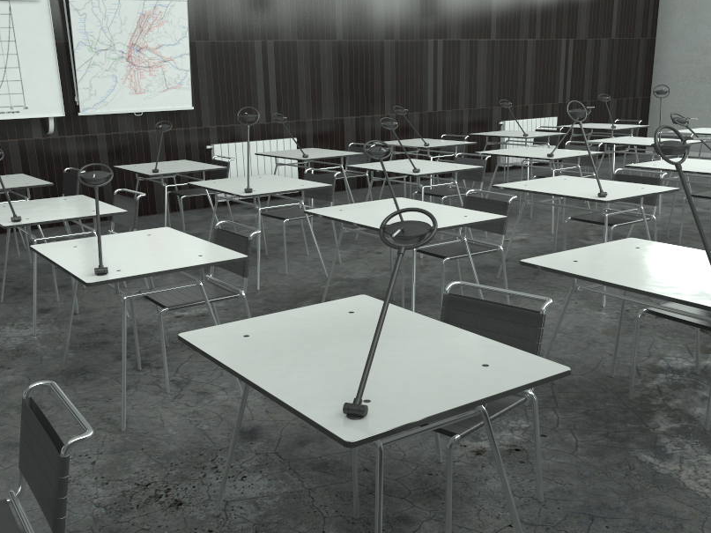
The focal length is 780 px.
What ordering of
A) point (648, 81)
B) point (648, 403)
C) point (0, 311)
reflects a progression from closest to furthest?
point (648, 403) < point (0, 311) < point (648, 81)

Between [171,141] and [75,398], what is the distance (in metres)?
5.10

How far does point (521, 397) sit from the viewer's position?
2.44 meters

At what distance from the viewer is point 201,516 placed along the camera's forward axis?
2555mm

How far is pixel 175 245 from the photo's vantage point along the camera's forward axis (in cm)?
356

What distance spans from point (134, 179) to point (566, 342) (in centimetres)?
532

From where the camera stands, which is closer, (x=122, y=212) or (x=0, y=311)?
(x=122, y=212)

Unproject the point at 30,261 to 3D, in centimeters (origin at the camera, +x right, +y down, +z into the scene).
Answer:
(-259, -4, 611)

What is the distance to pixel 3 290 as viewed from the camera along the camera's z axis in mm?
5012

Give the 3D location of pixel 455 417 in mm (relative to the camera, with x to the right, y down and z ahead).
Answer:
(257, 386, 2011)

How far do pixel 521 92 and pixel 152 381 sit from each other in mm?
8557

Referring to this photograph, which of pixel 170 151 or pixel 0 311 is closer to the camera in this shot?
pixel 0 311

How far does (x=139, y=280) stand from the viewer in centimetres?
554

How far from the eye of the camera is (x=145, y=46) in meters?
7.71

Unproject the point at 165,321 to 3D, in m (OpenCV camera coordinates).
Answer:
(-1.13, 0.33, 4.60)

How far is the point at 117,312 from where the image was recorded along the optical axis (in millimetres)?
4789

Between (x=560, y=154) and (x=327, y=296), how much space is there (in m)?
2.95

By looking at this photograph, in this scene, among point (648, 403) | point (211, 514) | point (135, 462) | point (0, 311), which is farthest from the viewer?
point (0, 311)

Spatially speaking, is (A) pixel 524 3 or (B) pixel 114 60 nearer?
(B) pixel 114 60

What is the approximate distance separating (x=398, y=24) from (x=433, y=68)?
76cm

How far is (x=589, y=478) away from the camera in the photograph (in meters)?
2.77

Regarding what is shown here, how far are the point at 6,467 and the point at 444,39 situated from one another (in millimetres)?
8412

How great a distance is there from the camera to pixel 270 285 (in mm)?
5354
